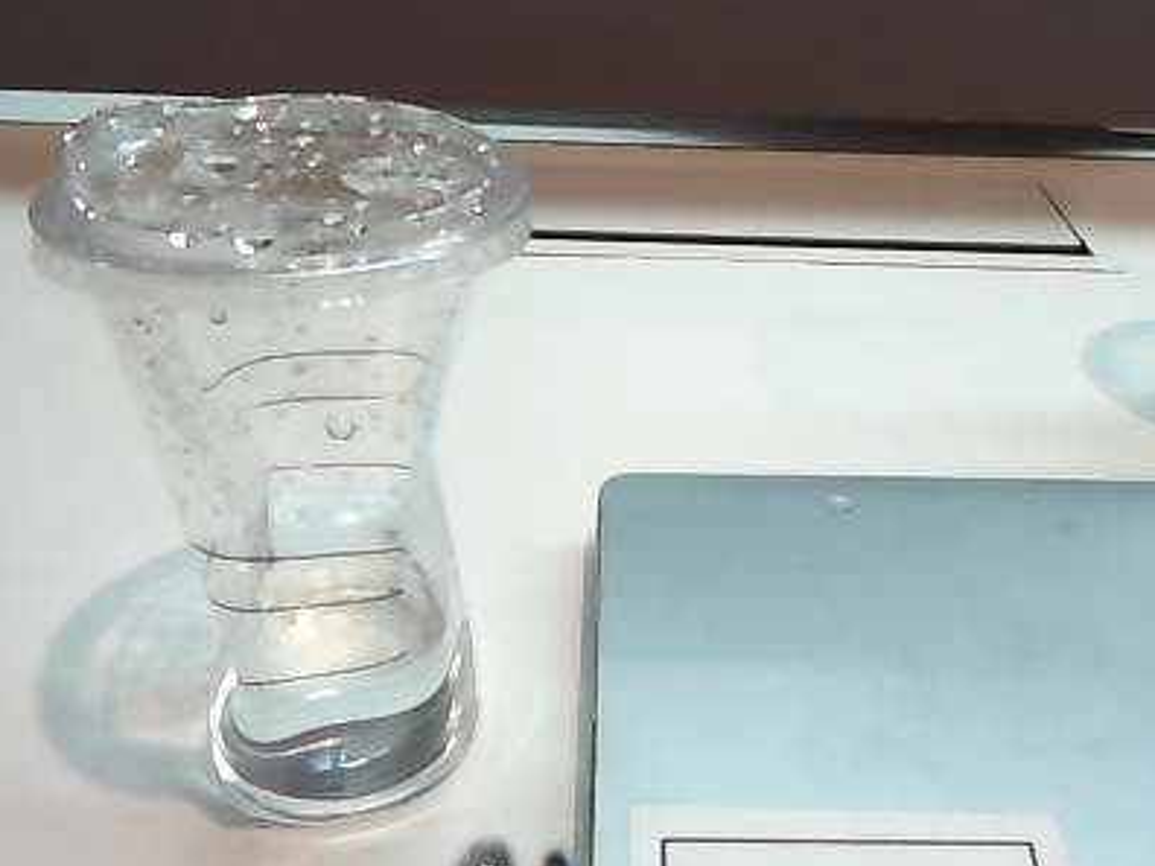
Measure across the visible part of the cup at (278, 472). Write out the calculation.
Physical size ≈ 16.2 cm
Edges: (278, 97), (278, 817)
Size in pixels = 817 − 97 = 720 px
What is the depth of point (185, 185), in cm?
24.4
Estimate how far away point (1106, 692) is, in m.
0.326
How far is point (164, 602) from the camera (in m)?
0.372
